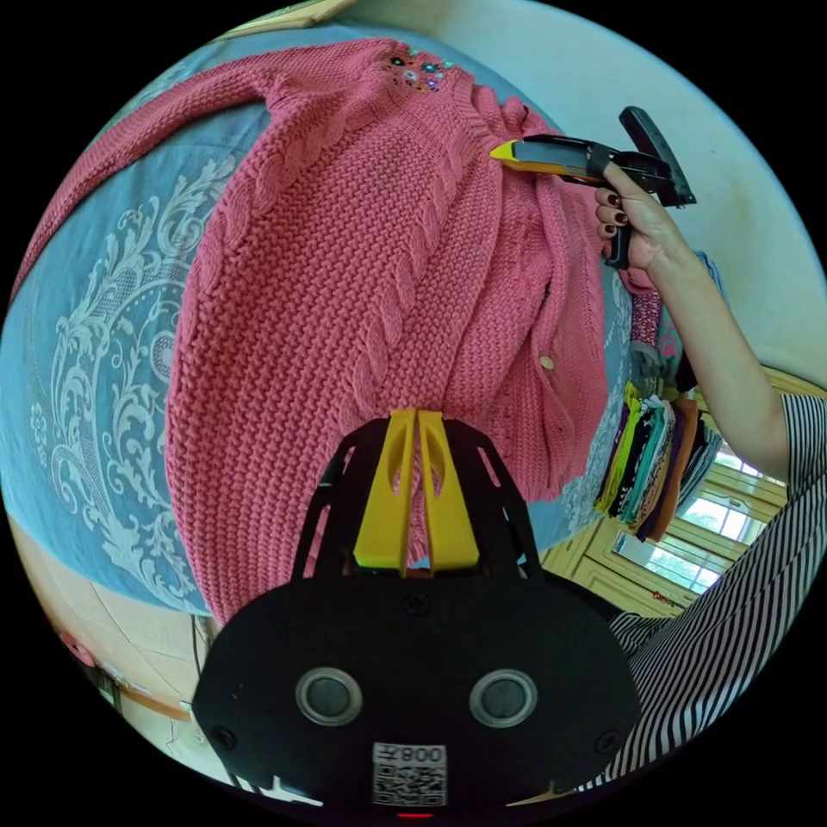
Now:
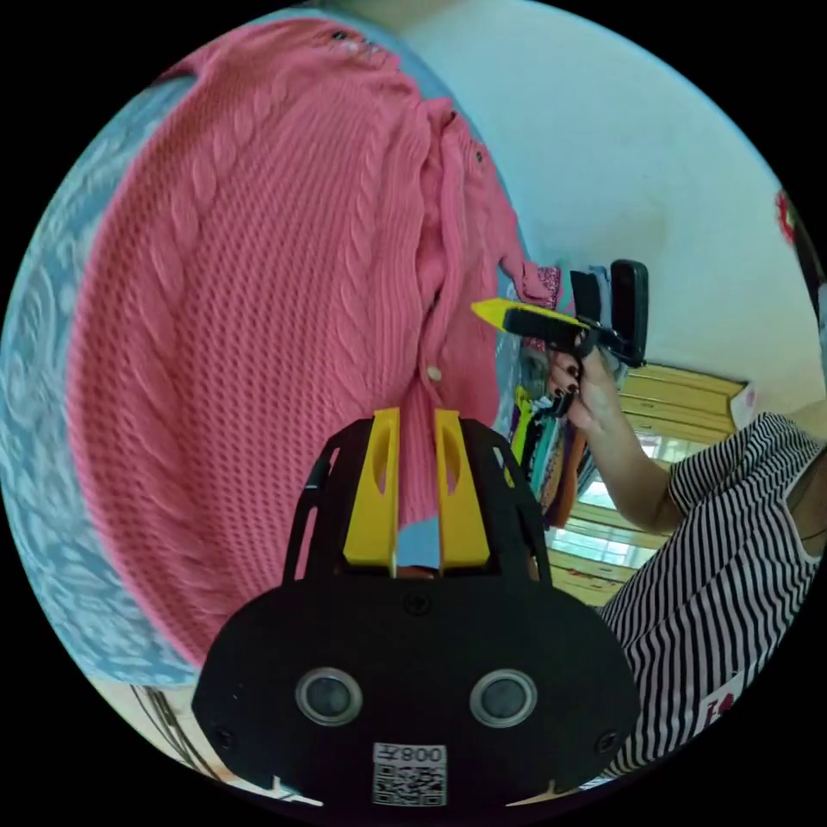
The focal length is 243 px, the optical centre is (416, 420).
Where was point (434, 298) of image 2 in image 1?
[545, 292]
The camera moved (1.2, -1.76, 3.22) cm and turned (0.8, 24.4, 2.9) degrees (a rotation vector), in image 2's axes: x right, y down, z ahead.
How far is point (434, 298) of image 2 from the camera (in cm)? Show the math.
Match in image 1: (545, 292)
Lens distortion: too large to triangulate
Depth by eye ≈ 29.0 cm
